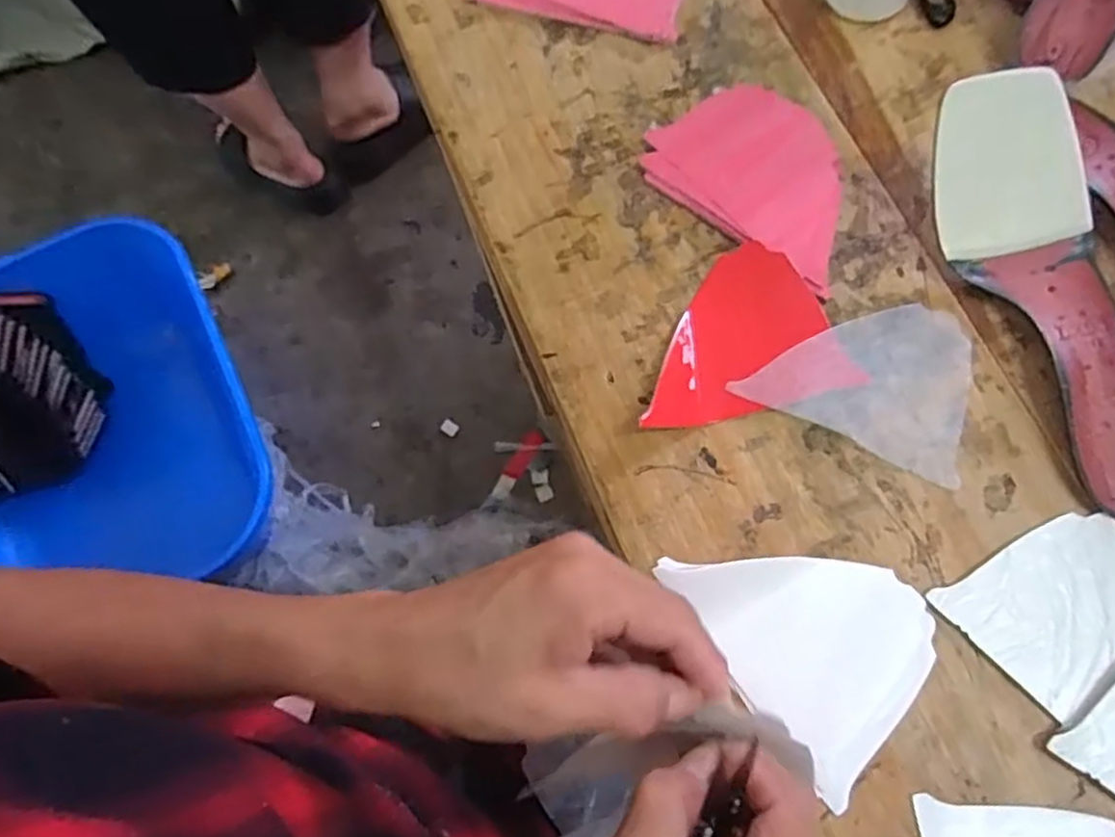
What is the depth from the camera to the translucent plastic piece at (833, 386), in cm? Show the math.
Edge pixels: (726, 384), (956, 488)
Actual size parallel to the image plane ≈ 14.4 cm
Apparent size = √((956 − 726)² + (488 − 384)²) = 252 px
Focal length ≈ 730 px
Distance = focal length × actual size / apparent size = 730 × 14.4 / 252 = 41.7 cm
